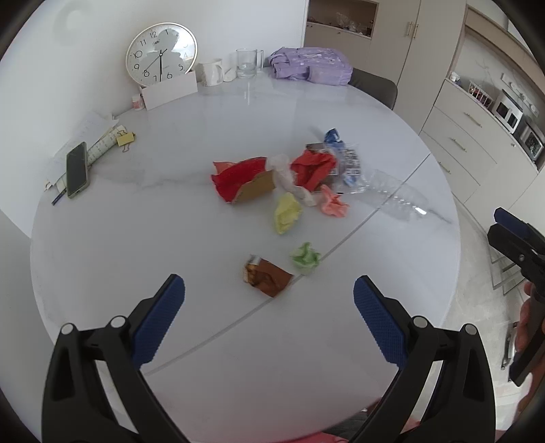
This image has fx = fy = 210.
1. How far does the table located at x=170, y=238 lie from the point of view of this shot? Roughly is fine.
About 31 centimetres.
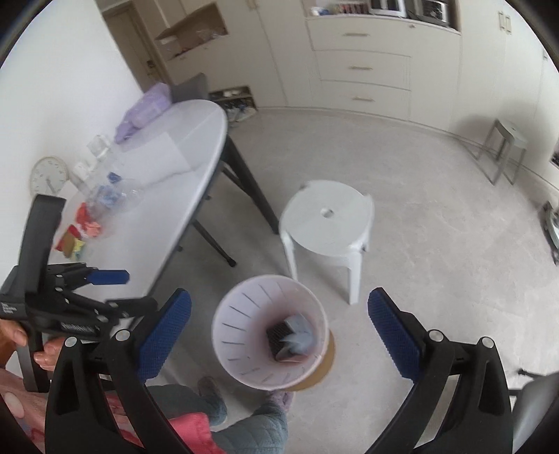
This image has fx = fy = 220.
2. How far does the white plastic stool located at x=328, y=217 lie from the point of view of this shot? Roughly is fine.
About 63 centimetres.
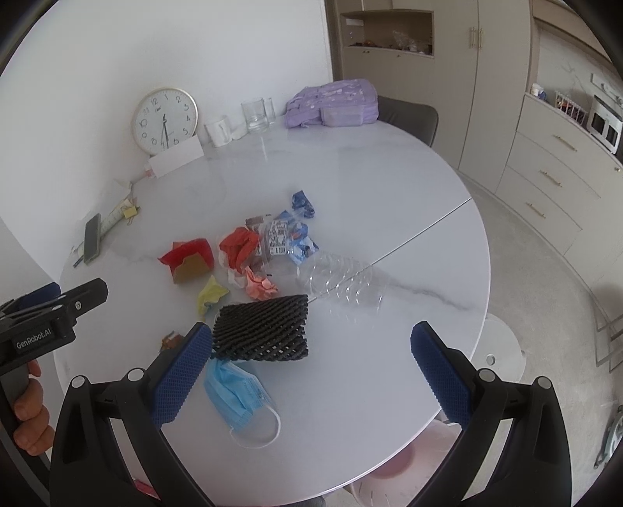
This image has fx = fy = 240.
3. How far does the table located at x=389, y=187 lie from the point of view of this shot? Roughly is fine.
About 49 centimetres.
